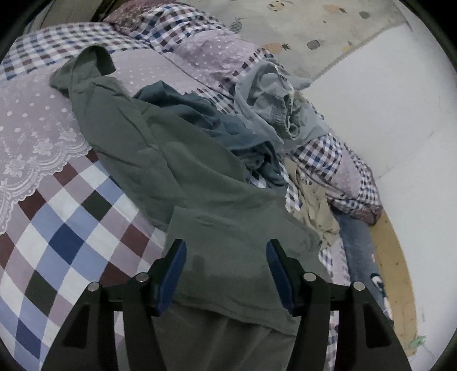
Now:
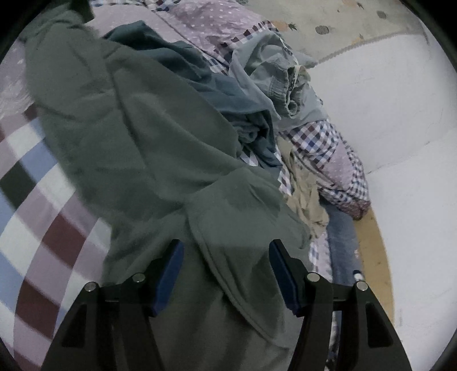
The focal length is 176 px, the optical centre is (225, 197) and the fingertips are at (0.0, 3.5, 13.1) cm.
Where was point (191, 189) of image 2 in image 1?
[217, 208]
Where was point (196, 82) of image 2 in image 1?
[210, 129]
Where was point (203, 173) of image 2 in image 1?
[225, 196]
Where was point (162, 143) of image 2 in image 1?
[194, 178]
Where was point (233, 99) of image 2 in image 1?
[238, 138]
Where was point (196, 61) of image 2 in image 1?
[207, 111]
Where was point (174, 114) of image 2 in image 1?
[198, 156]
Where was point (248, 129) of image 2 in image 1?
[254, 158]
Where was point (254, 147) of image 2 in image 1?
[261, 171]
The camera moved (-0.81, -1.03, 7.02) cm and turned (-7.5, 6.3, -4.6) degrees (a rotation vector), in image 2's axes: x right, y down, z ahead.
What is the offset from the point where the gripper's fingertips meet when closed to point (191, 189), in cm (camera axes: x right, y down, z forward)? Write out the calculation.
Match in image 1: (217, 208)
Lens distortion: small
Without the rotation = (217, 208) rotated by (7.5, -6.3, 4.6) degrees = (197, 183)
Shift in x = 197 − 191 = 6 px, too small to triangulate
Depth by eye ≈ 15.5 cm
Right of the camera = (x − centre x) × depth / focal length = (191 − 225) × 15.5 / 176 = -3.0 cm
Down from the camera = (y − centre y) × depth / focal length = (189 − 197) × 15.5 / 176 = -0.7 cm
From the fingertips = (right, down, depth) − fingertips = (-3.0, -0.7, 15.5) − (0.0, 3.5, 13.1) = (-3.0, -4.2, 2.4) cm
Is that point where the fingertips would close? no
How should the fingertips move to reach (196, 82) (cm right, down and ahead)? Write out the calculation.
Match in image 1: (210, 129)
Lens distortion: too large to triangulate
Depth by eye ≈ 15.7 cm
Right of the camera ≈ -3.0 cm
Down from the camera ≈ -12.3 cm
From the fingertips = (right, down, depth) − fingertips = (-3.0, -12.3, 15.7) − (0.0, 3.5, 13.1) = (-3.0, -15.8, 2.6) cm
Is that point where the fingertips would close? no
